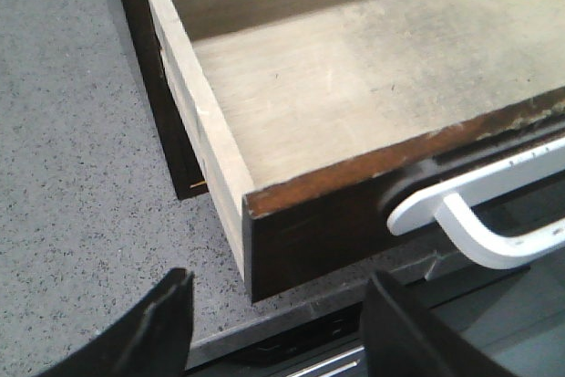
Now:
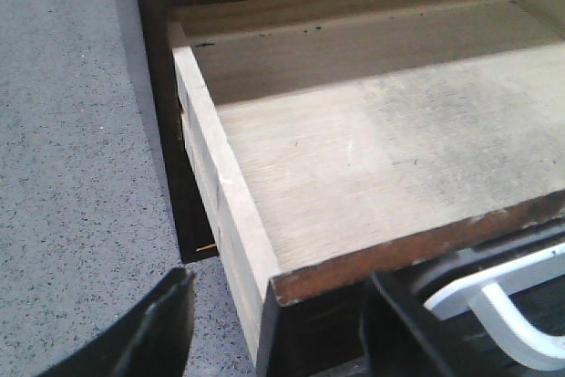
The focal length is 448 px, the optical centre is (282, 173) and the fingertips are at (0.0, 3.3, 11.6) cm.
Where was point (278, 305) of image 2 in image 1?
[251, 218]
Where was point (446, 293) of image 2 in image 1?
[408, 204]
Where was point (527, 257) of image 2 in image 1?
[485, 168]
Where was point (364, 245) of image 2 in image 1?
[330, 163]
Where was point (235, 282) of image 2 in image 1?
[221, 208]
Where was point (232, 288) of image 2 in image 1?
[220, 215]
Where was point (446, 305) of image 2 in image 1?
[410, 215]
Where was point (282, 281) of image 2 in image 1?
[254, 197]
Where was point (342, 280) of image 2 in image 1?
[308, 194]
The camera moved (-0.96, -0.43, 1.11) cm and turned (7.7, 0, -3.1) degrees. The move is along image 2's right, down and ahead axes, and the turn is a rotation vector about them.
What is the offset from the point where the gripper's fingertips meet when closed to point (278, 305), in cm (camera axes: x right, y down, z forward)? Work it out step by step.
Same point in image 1: (251, 218)
Lens distortion: small
Without the rotation = (251, 218) rotated by (-7.7, 0, 3.1) degrees = (246, 278)
Parallax in x = 246 - 278 = -32 px
Pixels from centre = 246 - 282 = -36 px
Depth = (focal length * move right - pixels from centre * move ahead) / parallax = (448 * (-0.96) - (-36) * 1.11) / (-32) = (-430.08 - (-39.96)) / (-32) = -390.12 / (-32) = 12.2 cm
Right of the camera = (x - centre x) * depth / focal length = (278 - 282) * 12.2 / 448 = -0.1 cm
Down from the camera = (y - centre y) * depth / focal length = (305 - 173) * 12.2 / 448 = 3.6 cm
From the fingertips = (right, down, depth) - fingertips = (-0.1, 3.6, 12.2) - (0.0, 3.3, 11.6) = (-0.1, 0.3, 0.6) cm
Would closing now pinch that exact spot? yes
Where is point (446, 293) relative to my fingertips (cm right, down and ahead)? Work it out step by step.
Same point in image 1: (408, 204)
Lens distortion: small
Without the rotation = (408, 204) rotated by (-7.7, 0, 3.1) degrees = (407, 272)
Parallax in x = 407 - 446 = -39 px
Pixels from centre = 407 - 282 = 125 px
Depth = (focal length * move right - pixels from centre * move ahead) / parallax = (448 * (-0.96) - 125 * 1.11) / (-39) = (-430.08 - 138.75) / (-39) = -568.83 / (-39) = 14.6 cm
Right of the camera = (x - centre x) * depth / focal length = (446 - 282) * 14.6 / 448 = 5.3 cm
Down from the camera = (y - centre y) * depth / focal length = (293 - 173) * 14.6 / 448 = 3.9 cm
From the fingertips = (right, down, depth) - fingertips = (5.3, 3.9, 14.6) - (0.0, 3.3, 11.6) = (5.3, 0.6, 3.0) cm
Would closing now pinch that exact spot? no
